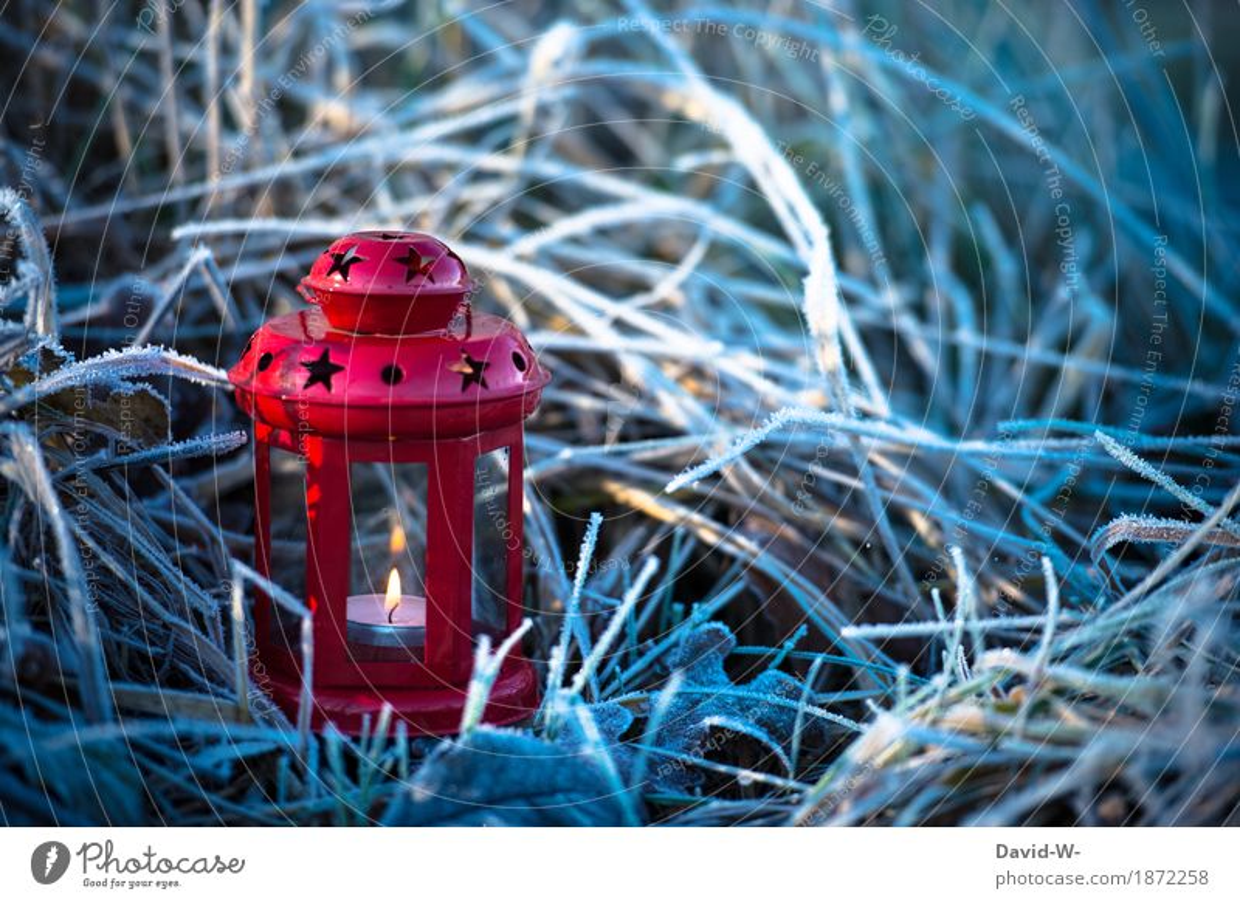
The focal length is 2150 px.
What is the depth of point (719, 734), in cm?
91.8
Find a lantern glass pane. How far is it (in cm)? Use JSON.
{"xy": [287, 541], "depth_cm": 104.1}
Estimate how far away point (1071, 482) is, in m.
1.131
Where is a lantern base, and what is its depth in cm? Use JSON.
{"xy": [413, 703], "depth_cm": 90.0}
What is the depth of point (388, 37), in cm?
133.8
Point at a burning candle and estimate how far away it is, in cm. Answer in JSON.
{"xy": [388, 617], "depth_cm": 93.9}
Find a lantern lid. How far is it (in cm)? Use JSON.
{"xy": [388, 284], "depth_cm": 86.8}
